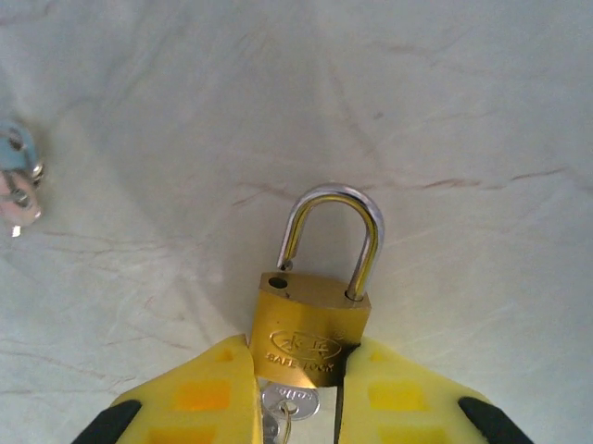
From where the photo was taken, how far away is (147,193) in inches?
3.39

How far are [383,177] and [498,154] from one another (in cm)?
2.4

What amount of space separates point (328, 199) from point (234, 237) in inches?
0.99

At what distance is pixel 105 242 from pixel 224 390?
5.0 centimetres

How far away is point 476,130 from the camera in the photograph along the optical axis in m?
0.074

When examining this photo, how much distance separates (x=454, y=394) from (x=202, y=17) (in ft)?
0.283

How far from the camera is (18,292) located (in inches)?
3.94

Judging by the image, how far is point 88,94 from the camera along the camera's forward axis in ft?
0.262

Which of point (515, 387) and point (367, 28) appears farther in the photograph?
point (515, 387)

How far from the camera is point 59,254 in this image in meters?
0.094

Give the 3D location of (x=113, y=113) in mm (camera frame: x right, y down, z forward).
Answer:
(-40, -25, 81)

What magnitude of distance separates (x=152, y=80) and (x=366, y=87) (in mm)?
45

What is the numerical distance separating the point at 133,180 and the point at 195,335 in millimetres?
44

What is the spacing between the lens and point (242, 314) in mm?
94

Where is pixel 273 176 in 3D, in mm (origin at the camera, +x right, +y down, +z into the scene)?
(-4, -11, 82)

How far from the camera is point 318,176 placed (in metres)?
0.080

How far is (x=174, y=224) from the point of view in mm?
88

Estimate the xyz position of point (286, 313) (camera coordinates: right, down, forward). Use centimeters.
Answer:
(-0.1, 1.9, 7.7)

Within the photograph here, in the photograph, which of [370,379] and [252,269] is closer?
[370,379]

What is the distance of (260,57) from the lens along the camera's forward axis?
7.4cm
